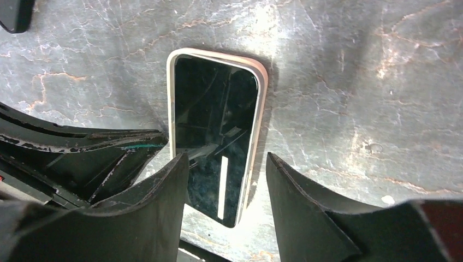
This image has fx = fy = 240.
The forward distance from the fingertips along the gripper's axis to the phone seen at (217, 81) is 5.1 centimeters.
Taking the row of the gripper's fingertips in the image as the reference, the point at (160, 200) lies below it.
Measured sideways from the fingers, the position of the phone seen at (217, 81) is 0.7 centimeters left.
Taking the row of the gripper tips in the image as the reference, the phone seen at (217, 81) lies above it.
